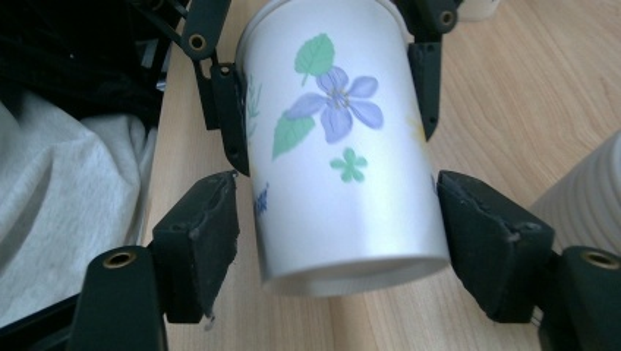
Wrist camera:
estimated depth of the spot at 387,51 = 8.4 cm
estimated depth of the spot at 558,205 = 13.5 cm
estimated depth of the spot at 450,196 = 8.1 cm
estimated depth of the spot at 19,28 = 24.2 cm
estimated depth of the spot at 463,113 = 23.9 cm
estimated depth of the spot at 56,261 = 17.9 cm
